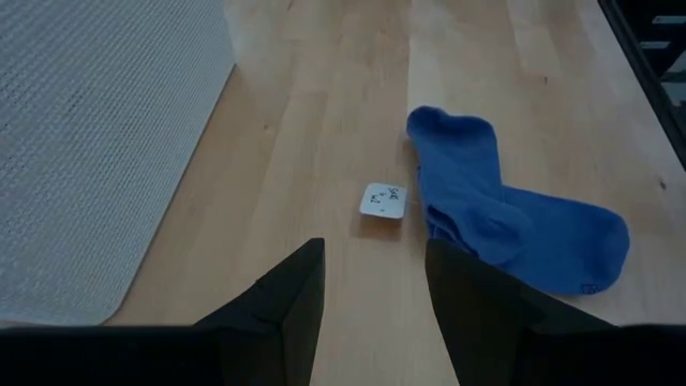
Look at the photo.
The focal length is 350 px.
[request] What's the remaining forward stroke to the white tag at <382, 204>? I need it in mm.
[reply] about 175 millimeters
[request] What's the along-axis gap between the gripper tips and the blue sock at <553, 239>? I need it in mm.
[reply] about 143 millimeters
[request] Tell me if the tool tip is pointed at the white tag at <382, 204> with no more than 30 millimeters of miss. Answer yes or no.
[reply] no
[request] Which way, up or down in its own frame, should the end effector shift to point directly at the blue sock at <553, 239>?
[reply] down
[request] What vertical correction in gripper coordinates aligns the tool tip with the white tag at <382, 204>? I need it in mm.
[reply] down: 50 millimeters
